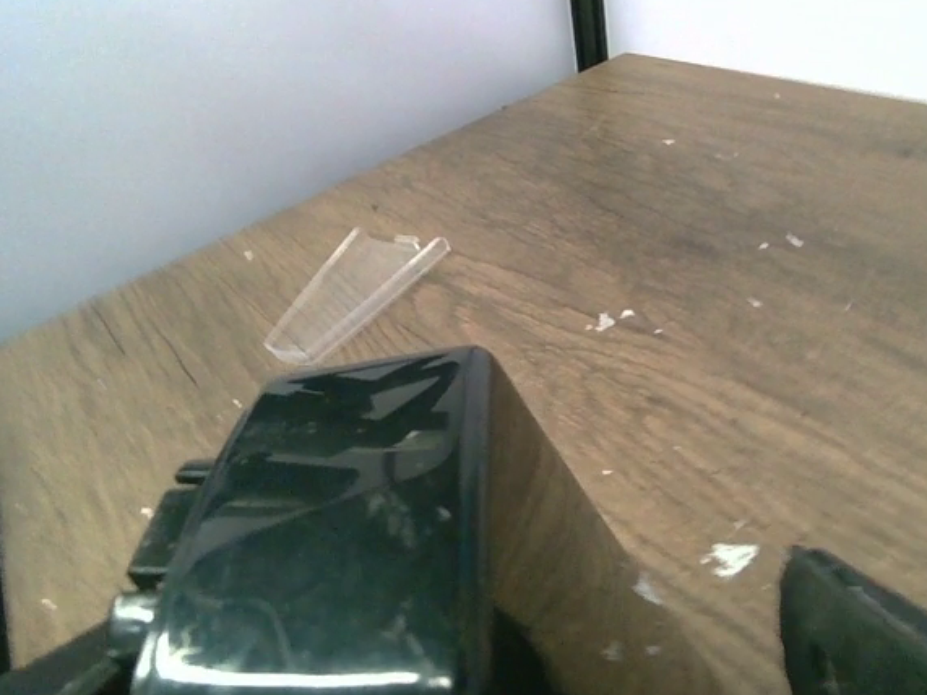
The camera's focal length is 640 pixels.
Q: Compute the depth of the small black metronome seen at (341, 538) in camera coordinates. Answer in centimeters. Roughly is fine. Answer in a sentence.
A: It's about 7cm away.
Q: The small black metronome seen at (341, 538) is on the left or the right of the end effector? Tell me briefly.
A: Easy: left.
